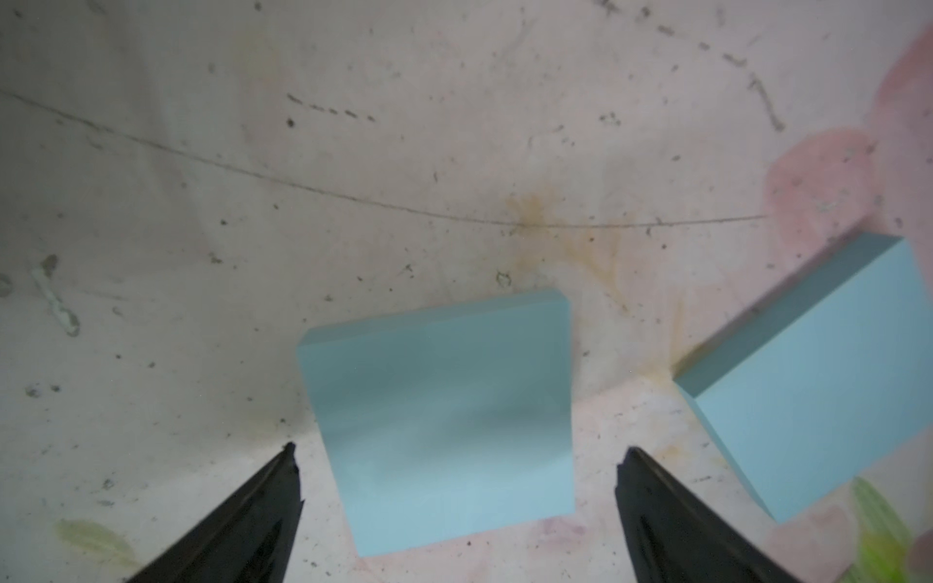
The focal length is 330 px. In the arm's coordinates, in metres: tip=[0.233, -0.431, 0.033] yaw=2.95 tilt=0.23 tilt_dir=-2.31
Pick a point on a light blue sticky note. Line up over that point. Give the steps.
Light blue sticky note: pixel (439, 389)
Spot straight below the gripper: (457, 445)
Error right in the image ≈ -0.005 m
Error up in the image ≈ 0.019 m
Image right, in the arm's axes = (cos(yaw), sin(yaw)) = (cos(2.95), sin(2.95)) = (-0.982, 0.190)
Image up, in the arm's axes = (-sin(yaw), cos(yaw)) = (-0.190, -0.982)
Move = error right · image right + error up · image up = -0.005 · (-0.982, 0.190) + 0.019 · (-0.190, -0.982) = (0.001, -0.020) m
Goal = tip + move = (0.233, -0.431) + (0.001, -0.020) = (0.234, -0.451) m
Length of the move = √(0.001² + (-0.020)²) = 0.02002 m
Lined up already (within 0.02 m)? 0.02002 ≥ 0.02, so no
